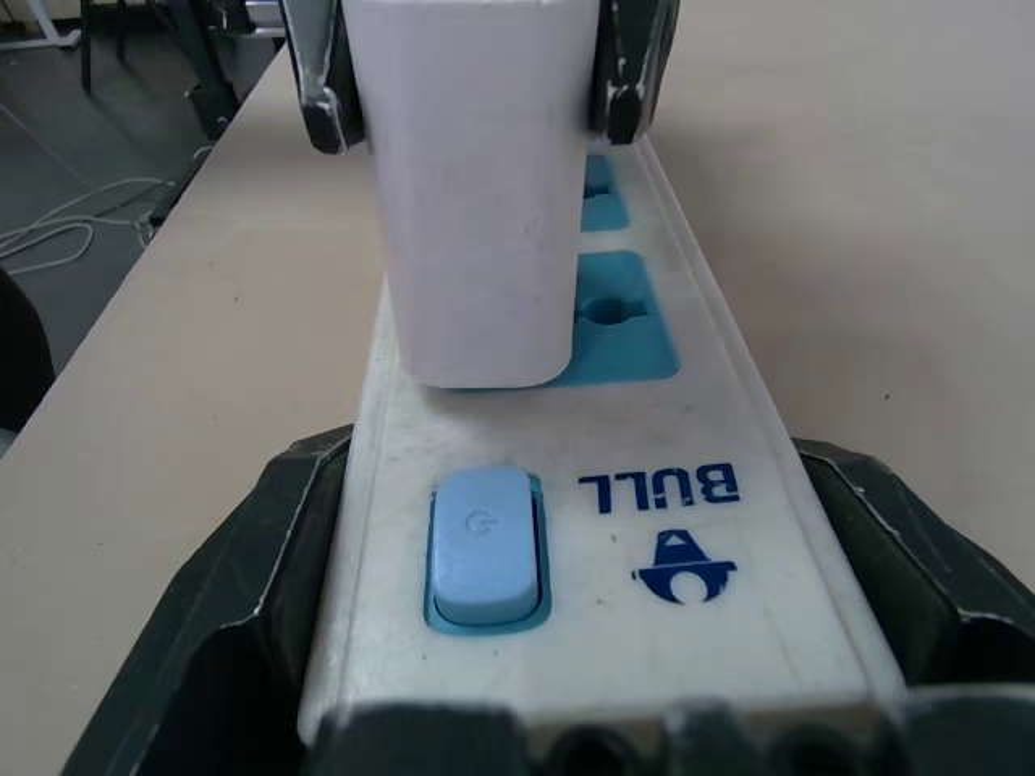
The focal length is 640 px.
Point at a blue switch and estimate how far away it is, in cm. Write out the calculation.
Location: (481, 547)
Opposite edges: (432, 546), (536, 546)
Span in pixels = 536 − 432 = 104 px
Actual span ≈ 1.1 cm
Distance = focal length × actual span ÷ span in pixels = 640 × 1.1 ÷ 104 = 6.8 cm
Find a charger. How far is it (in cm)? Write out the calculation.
Location: (471, 193)
Opposite edges: (379, 193), (582, 193)
Span in pixels = 582 − 379 = 203 px
Actual span ≈ 2.3 cm
Distance = focal length × actual span ÷ span in pixels = 640 × 2.3 ÷ 203 = 7.3 cm
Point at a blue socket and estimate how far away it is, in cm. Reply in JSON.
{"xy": [623, 332], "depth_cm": 9.4}
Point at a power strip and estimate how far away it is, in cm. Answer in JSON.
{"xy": [712, 532], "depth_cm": 6.9}
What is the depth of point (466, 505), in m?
0.071
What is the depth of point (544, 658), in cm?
6.2
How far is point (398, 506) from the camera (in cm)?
7.4
